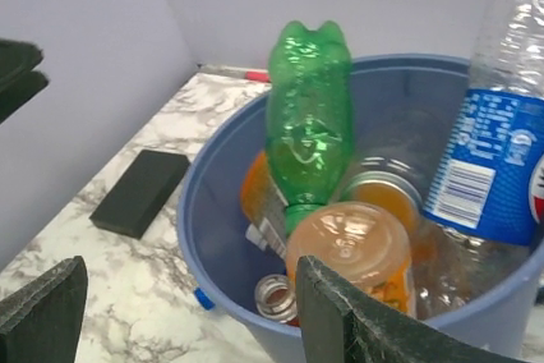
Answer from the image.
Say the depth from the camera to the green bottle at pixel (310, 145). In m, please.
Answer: 0.323 meters.
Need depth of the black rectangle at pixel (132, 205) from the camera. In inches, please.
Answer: 30.8 inches.
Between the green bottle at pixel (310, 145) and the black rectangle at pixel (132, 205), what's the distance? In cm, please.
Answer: 49.6 centimeters.
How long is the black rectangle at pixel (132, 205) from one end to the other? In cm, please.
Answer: 16.0 centimeters.
